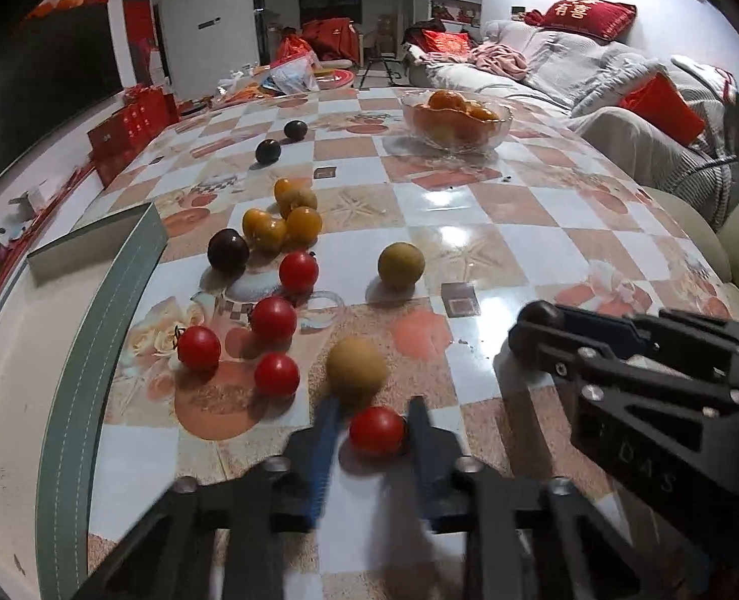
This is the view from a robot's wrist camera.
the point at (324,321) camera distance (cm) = 16
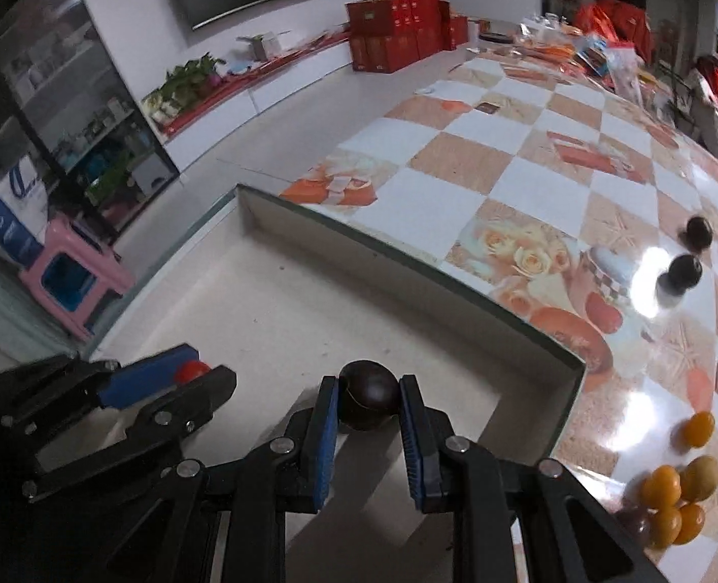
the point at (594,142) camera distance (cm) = 21
